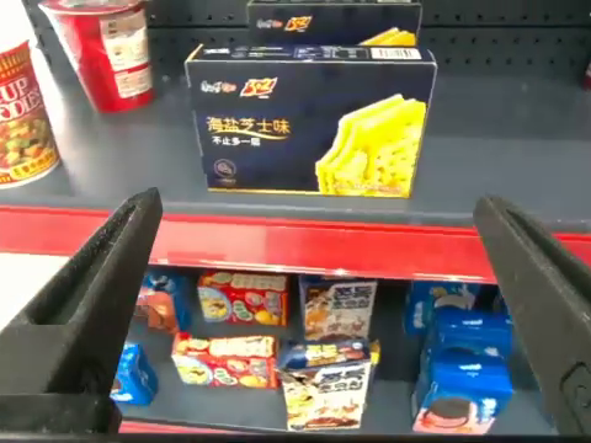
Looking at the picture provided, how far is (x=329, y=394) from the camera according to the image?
51.1 centimetres

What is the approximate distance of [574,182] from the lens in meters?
0.33

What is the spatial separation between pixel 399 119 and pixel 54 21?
346 millimetres

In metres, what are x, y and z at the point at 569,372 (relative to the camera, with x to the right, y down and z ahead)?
(0.054, 0.030, 0.081)

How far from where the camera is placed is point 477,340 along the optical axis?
0.54 m

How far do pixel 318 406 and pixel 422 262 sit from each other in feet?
1.03

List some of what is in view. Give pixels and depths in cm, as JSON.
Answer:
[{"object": "blue cracker box", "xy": [310, 121], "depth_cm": 27.7}]

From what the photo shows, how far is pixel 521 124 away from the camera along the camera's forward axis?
1.336 feet

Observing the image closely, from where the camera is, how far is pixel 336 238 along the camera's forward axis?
0.990 feet

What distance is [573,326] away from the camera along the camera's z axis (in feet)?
0.26

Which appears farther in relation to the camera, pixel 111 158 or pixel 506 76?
pixel 506 76

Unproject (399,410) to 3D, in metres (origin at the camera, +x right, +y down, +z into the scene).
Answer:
(0.152, 0.278, 0.595)

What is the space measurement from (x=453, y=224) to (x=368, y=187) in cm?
6.7

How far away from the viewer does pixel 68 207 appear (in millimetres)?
333

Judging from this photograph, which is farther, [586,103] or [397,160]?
[586,103]

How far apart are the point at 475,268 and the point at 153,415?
0.51m

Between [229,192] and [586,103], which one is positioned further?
[586,103]

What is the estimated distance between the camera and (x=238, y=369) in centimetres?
58.2
